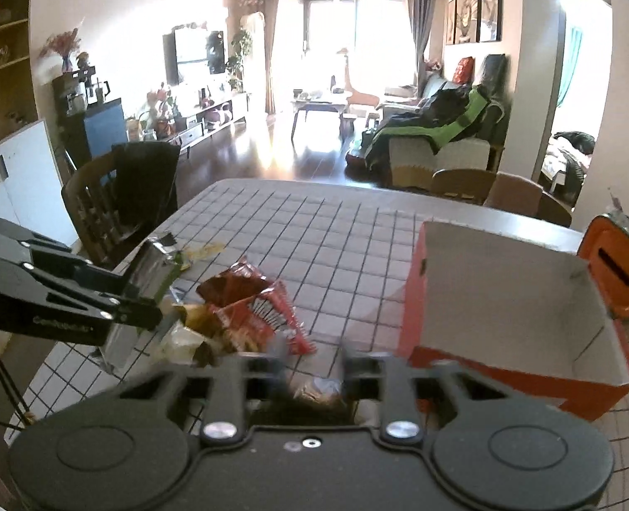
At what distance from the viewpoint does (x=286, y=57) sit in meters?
3.978

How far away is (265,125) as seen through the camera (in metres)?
4.076

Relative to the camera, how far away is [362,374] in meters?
0.094

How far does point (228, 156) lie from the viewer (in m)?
3.138

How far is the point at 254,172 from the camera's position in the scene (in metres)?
2.784

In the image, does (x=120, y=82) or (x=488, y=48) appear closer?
(x=488, y=48)

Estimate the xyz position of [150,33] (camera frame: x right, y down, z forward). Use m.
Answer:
(-1.645, -2.278, 2.187)

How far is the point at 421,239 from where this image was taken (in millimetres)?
352

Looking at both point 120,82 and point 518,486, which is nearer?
point 518,486

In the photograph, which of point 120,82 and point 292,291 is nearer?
point 292,291

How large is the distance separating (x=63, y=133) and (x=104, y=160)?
131.0cm

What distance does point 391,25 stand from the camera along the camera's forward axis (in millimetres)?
3501

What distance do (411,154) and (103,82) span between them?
90.43 inches

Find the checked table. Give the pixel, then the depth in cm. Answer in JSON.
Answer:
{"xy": [340, 244], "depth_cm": 51.0}

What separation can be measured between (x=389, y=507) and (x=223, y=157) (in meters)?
3.438

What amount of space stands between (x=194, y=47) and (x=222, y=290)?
386.6cm

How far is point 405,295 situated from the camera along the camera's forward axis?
415mm

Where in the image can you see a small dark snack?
(319, 389)

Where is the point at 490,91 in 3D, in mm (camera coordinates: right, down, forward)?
(1251, -1187, 1715)
